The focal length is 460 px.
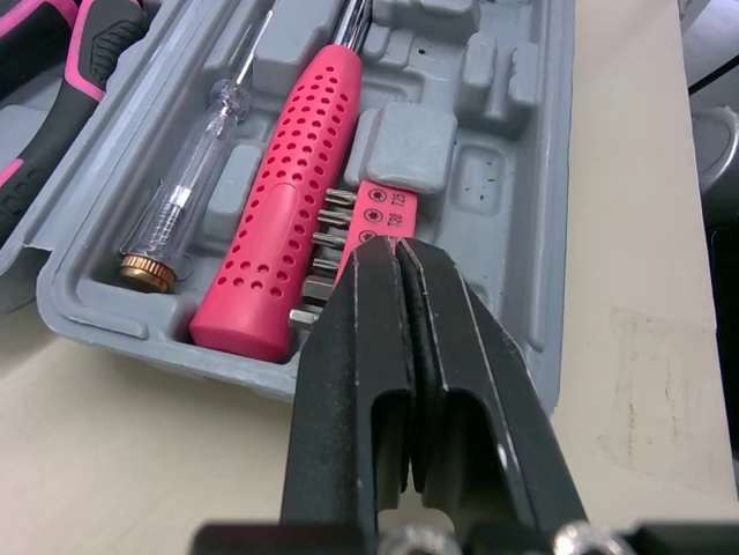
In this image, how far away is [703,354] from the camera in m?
0.11

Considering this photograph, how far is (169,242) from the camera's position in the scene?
10.8cm

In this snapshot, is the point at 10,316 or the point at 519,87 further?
the point at 519,87

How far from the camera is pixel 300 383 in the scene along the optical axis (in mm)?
61

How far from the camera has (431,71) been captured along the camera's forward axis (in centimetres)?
14.9

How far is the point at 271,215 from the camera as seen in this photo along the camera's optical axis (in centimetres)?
11.4

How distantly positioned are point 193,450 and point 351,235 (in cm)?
6.0

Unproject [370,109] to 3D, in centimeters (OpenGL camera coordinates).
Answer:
(0.0, 5.5, -14.8)

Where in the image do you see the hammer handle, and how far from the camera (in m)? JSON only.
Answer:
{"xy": [290, 220], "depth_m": 0.114}

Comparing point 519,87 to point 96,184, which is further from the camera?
point 519,87

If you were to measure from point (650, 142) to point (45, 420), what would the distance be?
0.19 metres

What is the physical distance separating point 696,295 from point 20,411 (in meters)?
0.17

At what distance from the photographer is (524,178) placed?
5.02 inches

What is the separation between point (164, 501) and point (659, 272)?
13.5 centimetres

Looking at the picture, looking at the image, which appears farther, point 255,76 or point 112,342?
point 255,76

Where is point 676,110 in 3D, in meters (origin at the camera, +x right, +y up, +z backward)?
(0.108, 0.059, -0.158)

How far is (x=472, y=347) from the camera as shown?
0.06 m

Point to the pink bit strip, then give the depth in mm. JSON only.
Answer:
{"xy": [386, 211], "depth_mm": 115}

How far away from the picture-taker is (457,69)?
0.15 m
